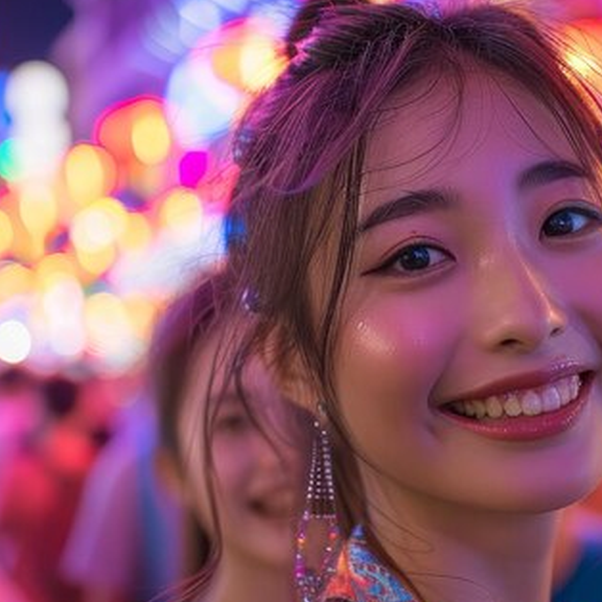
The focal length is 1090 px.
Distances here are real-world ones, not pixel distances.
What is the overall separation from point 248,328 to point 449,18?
38cm

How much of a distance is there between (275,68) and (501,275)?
1.46 ft

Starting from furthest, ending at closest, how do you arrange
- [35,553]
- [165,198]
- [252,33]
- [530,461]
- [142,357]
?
[165,198] > [35,553] > [142,357] > [252,33] > [530,461]

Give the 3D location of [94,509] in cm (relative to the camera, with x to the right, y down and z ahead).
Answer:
(-70, 71, 372)

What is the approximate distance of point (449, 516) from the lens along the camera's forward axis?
1041 millimetres

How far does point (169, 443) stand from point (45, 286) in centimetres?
1771

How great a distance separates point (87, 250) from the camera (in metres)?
13.5

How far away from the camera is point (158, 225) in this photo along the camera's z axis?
403 inches

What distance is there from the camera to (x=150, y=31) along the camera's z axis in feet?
57.3

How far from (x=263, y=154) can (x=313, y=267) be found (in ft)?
0.46

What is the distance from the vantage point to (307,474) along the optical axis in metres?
1.22

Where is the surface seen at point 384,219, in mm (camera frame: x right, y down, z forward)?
(77, -74, 1006)

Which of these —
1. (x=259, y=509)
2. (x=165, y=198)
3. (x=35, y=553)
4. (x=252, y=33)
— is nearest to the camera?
(x=252, y=33)

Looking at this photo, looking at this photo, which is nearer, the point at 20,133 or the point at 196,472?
the point at 196,472

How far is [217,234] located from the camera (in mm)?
1275

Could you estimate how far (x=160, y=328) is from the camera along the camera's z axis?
6.30ft

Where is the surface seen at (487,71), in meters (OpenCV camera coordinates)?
(0.18, -0.22, 1.08)

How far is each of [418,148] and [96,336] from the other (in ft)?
64.3

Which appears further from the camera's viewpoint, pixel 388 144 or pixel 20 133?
pixel 20 133

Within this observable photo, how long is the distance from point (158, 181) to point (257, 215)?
942 centimetres

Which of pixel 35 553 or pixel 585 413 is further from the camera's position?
pixel 35 553

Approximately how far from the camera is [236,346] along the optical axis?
1187 mm

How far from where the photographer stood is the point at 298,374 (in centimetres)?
110
